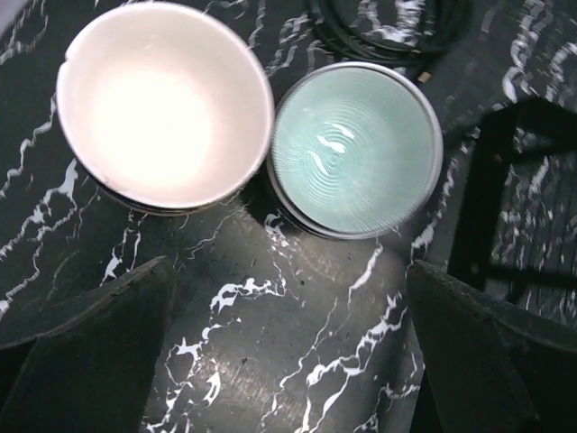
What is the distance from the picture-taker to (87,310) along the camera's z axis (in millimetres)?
93

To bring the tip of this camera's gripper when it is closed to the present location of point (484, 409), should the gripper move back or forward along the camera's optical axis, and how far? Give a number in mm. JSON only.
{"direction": "back", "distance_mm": 61}

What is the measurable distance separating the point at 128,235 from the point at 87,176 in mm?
55

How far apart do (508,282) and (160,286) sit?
0.374m

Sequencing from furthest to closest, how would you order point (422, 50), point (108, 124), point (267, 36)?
point (422, 50)
point (267, 36)
point (108, 124)

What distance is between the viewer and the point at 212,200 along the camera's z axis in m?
0.221

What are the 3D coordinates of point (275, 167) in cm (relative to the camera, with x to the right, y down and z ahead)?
(-0.8, -3.1, 25.2)

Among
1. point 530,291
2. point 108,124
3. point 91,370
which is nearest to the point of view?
point 91,370

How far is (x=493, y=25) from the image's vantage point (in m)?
0.400

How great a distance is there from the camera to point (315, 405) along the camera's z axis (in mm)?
338

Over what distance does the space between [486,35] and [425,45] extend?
80 millimetres

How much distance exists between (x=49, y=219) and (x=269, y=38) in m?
0.233

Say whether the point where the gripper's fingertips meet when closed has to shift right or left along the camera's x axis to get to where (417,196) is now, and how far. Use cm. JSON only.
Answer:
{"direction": "right", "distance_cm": 8.6}

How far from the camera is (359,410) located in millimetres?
348

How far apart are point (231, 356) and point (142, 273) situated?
0.223 meters

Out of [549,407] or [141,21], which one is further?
[141,21]

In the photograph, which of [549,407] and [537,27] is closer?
[549,407]

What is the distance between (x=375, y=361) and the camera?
1.159 ft

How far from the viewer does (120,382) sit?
0.105 m

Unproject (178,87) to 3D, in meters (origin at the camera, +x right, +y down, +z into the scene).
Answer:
(-0.063, -0.074, 0.225)

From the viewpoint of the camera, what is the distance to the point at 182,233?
1.045 feet

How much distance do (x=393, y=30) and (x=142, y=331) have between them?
1.184 feet

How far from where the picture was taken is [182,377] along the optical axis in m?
0.314

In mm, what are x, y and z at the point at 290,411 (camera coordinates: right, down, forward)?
(2, 168, 333)

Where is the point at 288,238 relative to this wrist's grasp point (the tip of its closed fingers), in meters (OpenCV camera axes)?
(0.000, 0.000, 0.190)

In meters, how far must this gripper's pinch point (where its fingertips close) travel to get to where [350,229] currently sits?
0.114

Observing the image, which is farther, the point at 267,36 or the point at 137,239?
the point at 267,36
